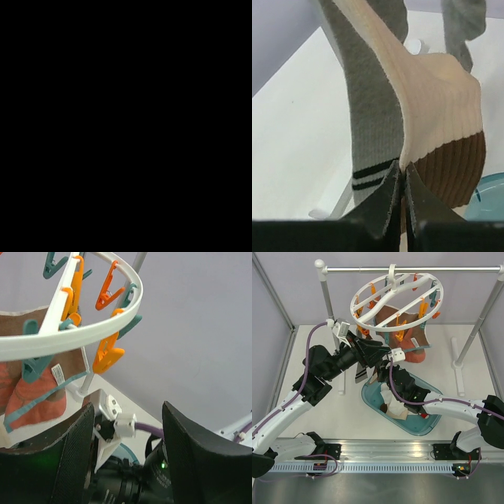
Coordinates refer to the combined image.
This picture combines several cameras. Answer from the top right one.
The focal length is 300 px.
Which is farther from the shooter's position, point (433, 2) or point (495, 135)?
point (433, 2)

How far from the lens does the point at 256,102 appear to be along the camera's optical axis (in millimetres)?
633

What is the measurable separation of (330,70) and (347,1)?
1.733ft

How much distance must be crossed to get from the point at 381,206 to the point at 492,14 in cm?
58.8

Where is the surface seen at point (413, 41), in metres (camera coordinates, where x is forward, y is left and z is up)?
(0.560, -0.068, 0.161)

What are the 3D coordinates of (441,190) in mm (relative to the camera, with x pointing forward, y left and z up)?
(151, -33, -34)

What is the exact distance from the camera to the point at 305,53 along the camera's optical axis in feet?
2.259

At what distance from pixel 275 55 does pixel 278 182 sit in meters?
0.385

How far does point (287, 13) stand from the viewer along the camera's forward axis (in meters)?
0.747

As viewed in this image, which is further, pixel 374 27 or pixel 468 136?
pixel 468 136

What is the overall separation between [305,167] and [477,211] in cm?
29.0

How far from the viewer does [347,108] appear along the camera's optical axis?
0.536 metres

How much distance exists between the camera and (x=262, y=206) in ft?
1.531

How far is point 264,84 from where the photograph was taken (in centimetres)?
72.2

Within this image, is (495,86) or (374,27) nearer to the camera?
(374,27)

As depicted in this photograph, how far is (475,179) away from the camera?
0.531 feet

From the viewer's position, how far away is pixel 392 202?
0.313 feet
